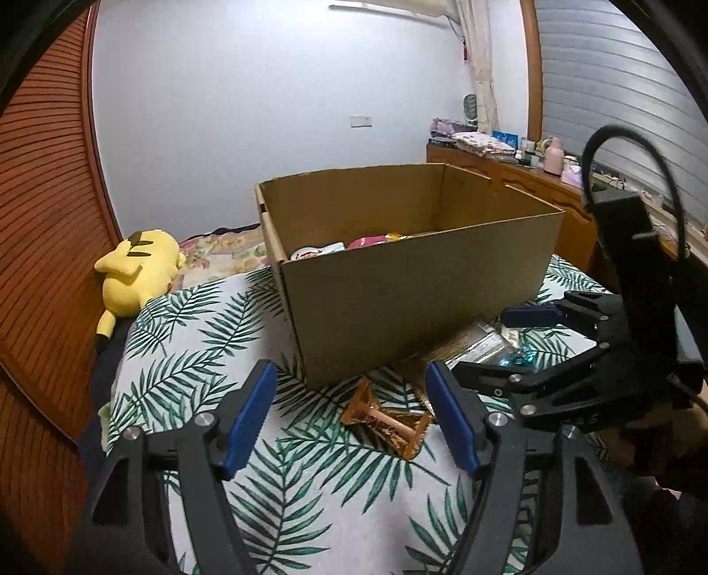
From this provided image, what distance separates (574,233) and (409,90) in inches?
63.40

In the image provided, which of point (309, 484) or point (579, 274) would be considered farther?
point (579, 274)

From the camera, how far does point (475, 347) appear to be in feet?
0.683

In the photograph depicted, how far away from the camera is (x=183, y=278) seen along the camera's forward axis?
0.832 m

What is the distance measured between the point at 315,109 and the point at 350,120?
0.281 meters

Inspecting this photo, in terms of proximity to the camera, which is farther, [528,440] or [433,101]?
[433,101]

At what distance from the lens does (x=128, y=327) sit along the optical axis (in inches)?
22.68

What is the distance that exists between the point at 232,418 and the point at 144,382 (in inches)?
9.05

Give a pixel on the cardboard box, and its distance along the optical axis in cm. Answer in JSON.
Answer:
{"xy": [411, 283], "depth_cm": 18.5}

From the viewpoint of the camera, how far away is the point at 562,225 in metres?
1.093

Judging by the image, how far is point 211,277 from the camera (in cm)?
86.3

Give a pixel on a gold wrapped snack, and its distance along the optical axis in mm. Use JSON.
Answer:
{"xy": [386, 422], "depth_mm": 172}

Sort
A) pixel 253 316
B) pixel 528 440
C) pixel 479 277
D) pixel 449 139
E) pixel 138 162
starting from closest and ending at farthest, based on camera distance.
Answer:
pixel 528 440 → pixel 479 277 → pixel 253 316 → pixel 138 162 → pixel 449 139

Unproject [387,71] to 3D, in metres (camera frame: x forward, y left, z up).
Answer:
(1.536, -0.266, 1.684)

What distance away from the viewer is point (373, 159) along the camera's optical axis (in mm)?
1958

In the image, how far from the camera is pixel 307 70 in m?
1.375

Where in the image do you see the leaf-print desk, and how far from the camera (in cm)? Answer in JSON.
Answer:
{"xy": [199, 335], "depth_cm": 27.1}

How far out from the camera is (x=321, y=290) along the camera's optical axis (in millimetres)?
160

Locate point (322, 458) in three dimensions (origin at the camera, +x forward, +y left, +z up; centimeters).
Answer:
(16.8, 2.1, -11.8)

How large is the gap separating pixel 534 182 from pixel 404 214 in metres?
1.311
